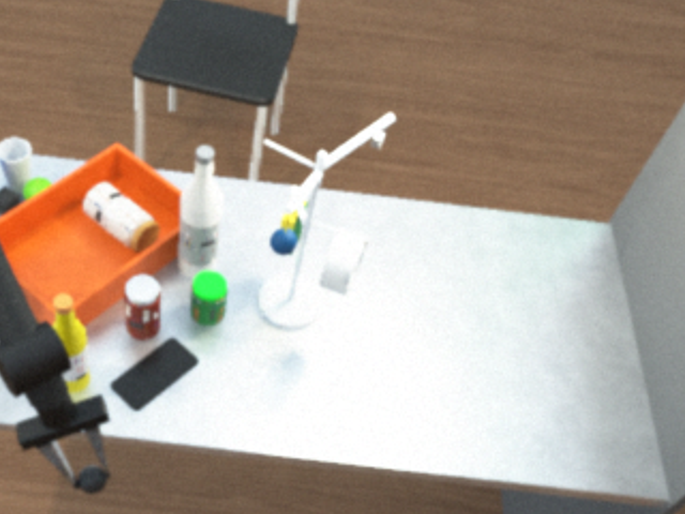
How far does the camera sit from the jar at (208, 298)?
About 1.55 m.
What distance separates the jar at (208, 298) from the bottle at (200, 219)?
About 0.14 m.
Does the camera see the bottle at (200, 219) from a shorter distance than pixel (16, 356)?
No.
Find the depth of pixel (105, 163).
About 1.77 m.
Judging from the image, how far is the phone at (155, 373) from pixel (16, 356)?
About 0.54 m.
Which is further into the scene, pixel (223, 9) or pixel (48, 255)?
Pixel (223, 9).
